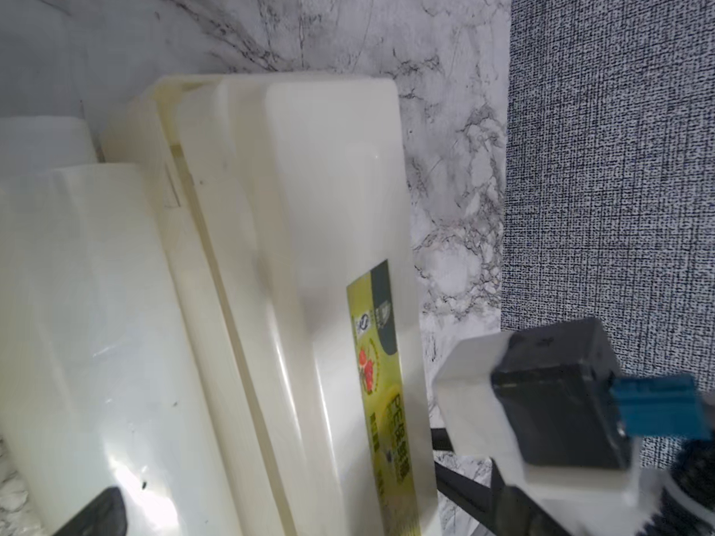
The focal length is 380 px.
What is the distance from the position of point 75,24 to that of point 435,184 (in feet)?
0.963

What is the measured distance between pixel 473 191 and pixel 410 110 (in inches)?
5.58

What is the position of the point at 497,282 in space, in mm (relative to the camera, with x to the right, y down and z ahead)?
(171, 19, 515)

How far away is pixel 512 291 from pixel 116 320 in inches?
22.84

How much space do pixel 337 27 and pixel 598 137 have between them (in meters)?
0.401

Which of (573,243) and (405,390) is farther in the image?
(573,243)

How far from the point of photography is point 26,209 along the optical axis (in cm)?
9.2

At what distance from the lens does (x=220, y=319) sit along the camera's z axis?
132 millimetres

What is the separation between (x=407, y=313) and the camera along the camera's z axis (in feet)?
0.553

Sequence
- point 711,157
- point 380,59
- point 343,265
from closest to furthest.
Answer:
point 343,265 → point 380,59 → point 711,157

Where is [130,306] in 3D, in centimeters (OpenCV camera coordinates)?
(-7.0, 1.1, 11.0)

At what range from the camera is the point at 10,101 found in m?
0.124

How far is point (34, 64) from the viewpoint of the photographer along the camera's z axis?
0.426 ft

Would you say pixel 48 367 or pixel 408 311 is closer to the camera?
pixel 48 367

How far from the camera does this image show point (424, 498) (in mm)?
186

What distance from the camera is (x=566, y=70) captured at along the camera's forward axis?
20.77 inches

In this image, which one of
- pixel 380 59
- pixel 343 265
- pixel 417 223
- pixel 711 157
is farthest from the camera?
pixel 711 157

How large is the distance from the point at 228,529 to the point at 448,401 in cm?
10.0

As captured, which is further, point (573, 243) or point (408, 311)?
point (573, 243)

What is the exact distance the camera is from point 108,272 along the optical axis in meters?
0.105

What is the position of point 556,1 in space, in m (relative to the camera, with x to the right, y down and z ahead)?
(0.235, -0.302, 0.523)

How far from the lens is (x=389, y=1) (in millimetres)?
300

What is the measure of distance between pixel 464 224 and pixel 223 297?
1.118 feet
